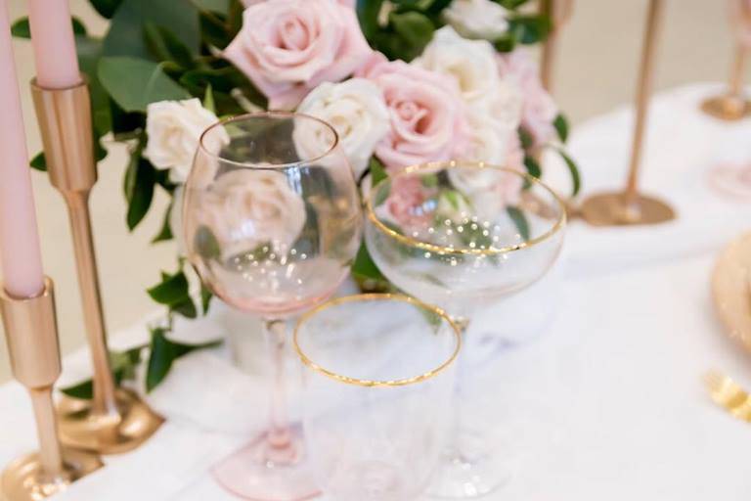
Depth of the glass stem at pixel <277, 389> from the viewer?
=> Maybe 81.6 cm.
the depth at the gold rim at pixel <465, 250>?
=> The gold rim at pixel <465, 250> sits about 75.2 cm away.
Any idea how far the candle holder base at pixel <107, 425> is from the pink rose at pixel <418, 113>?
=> Roughly 24.2 cm.
